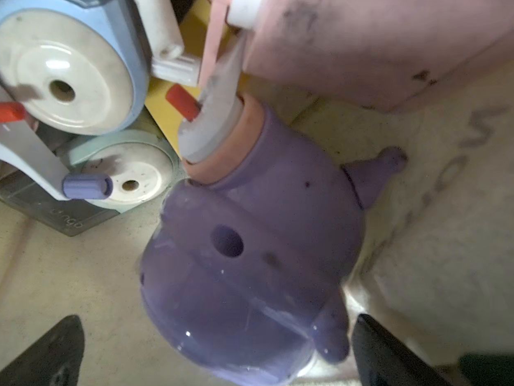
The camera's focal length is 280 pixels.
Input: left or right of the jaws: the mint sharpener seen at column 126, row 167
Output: left
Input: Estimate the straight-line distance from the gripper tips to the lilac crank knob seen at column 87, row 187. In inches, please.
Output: 3.4
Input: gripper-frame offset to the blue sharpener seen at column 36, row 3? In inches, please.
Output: 2.3 left, 3.8 up, 1.4 forward
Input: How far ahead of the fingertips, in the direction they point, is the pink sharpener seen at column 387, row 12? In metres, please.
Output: 0.011
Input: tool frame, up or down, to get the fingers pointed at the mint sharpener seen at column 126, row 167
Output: up
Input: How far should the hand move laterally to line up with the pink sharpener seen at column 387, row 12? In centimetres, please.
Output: 3.8 right
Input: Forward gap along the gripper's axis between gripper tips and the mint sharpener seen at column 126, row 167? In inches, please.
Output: 2.7
